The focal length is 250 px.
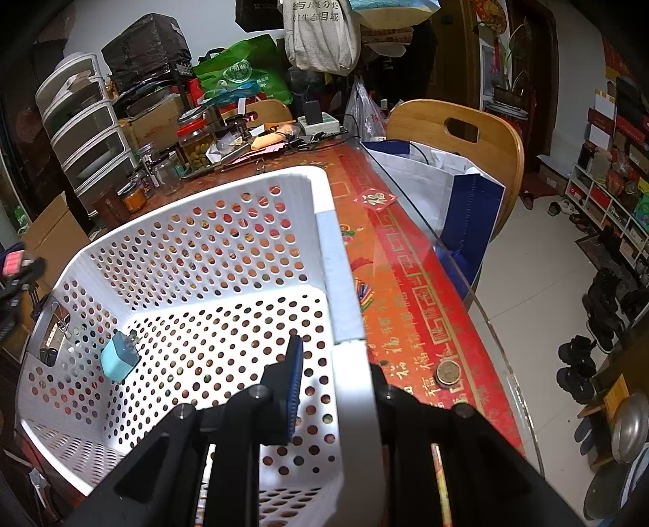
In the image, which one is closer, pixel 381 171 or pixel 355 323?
pixel 355 323

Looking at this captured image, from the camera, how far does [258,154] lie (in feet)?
1.735

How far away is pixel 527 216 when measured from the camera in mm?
1392

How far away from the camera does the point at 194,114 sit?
496mm

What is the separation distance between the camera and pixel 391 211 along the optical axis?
1.079 feet

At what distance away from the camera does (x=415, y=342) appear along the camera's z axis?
20.2 cm

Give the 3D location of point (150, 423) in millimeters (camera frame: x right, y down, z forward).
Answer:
(-163, 138, 163)

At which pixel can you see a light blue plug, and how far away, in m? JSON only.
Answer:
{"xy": [118, 361], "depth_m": 0.189}

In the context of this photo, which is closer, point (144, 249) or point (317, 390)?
point (317, 390)

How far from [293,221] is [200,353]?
0.498ft

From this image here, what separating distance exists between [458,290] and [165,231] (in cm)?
29.1

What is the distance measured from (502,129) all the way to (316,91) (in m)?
0.905

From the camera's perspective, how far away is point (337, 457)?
0.148 m

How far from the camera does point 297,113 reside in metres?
0.948

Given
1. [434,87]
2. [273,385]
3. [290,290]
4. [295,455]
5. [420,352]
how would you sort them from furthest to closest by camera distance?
[434,87], [290,290], [420,352], [295,455], [273,385]

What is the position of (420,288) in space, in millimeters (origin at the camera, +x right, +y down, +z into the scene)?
(99, 10, 238)

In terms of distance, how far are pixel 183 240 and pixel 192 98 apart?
1136mm

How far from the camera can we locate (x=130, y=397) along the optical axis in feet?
0.593
